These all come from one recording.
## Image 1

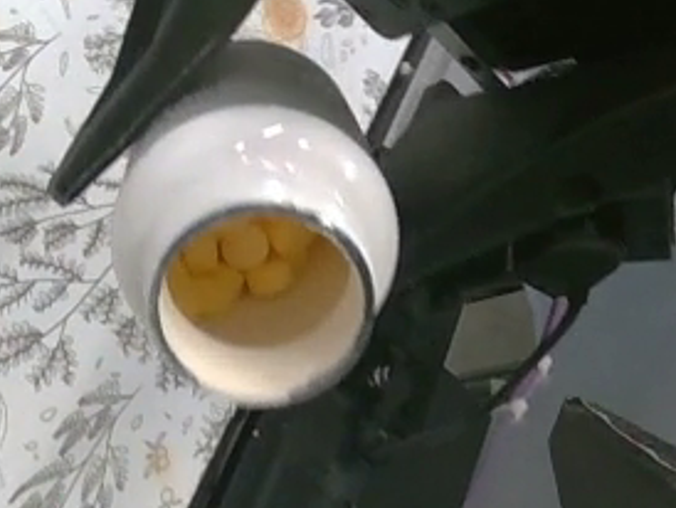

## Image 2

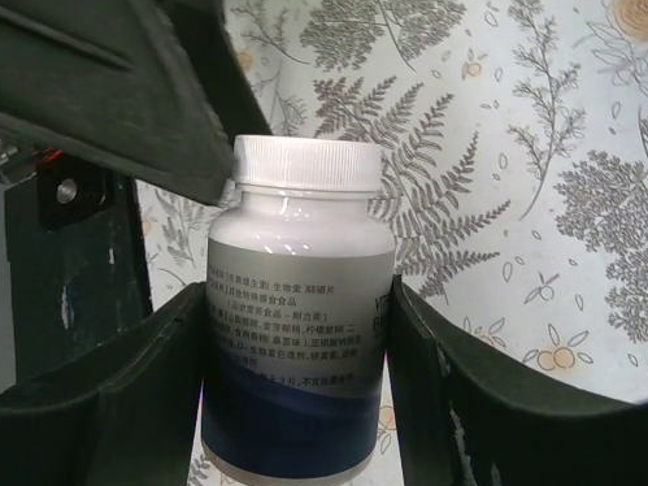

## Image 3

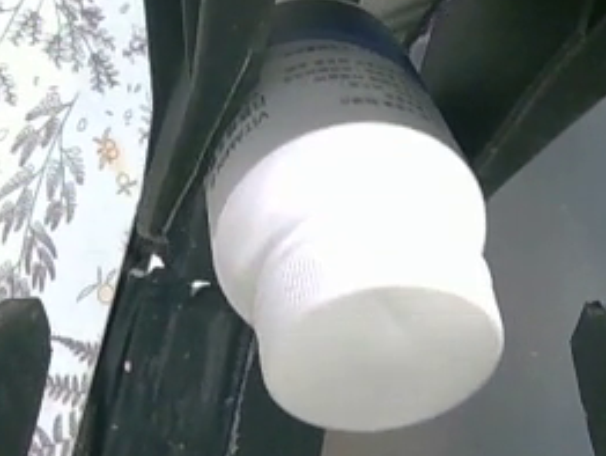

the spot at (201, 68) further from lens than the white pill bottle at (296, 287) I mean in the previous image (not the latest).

Yes.

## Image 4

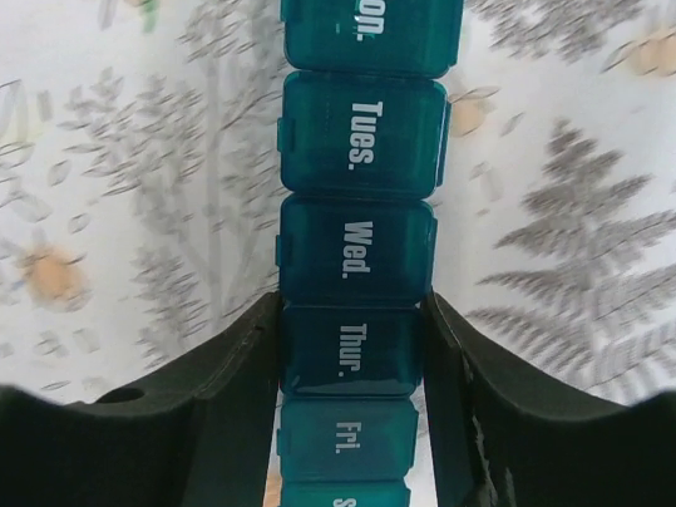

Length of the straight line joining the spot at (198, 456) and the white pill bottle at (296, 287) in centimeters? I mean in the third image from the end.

23.7

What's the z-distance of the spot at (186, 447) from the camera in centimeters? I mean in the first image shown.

37.7

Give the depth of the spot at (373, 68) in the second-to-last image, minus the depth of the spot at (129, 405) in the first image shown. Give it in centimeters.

-19.3

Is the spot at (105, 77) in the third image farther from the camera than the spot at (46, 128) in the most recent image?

Yes.

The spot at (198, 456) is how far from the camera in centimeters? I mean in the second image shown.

30.8

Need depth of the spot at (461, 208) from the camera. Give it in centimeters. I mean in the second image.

28.0

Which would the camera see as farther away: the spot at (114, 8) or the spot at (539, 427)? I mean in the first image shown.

spot at (539, 427)

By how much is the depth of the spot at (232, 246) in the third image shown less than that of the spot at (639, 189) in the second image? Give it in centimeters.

9.3

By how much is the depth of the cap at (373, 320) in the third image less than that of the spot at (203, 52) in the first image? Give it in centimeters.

3.6

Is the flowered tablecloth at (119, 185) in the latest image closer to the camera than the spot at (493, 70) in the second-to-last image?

Yes.

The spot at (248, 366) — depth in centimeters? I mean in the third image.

44.3

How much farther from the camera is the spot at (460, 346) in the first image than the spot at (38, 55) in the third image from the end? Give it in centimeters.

39.6

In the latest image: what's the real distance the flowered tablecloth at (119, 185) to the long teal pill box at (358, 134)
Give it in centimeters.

7.5

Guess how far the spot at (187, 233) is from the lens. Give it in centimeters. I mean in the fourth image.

15.0

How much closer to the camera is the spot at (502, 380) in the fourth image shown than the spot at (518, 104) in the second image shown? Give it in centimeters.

19.8

